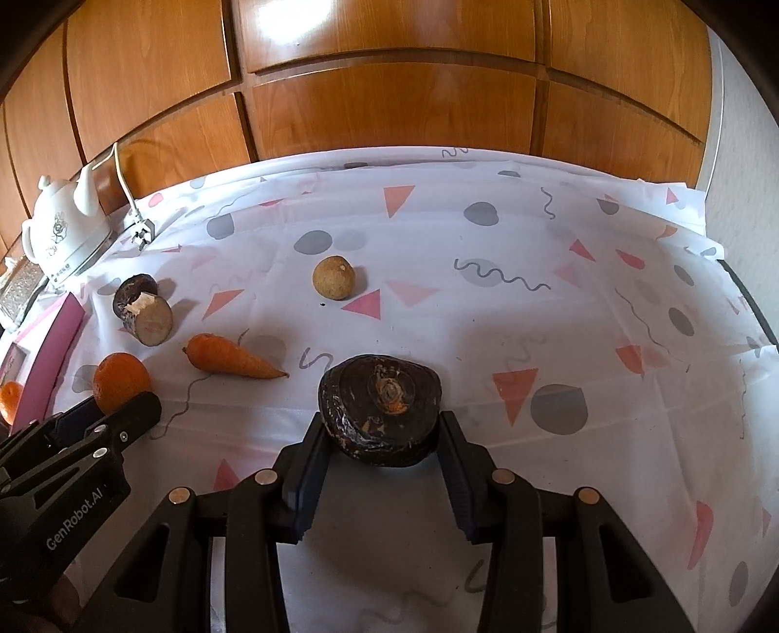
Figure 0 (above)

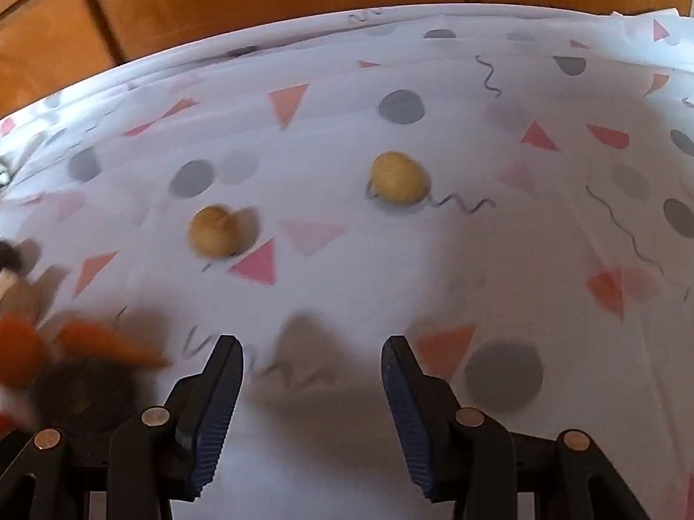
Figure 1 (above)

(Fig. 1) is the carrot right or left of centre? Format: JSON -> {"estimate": "left"}
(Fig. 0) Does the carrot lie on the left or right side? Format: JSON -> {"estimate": "left"}
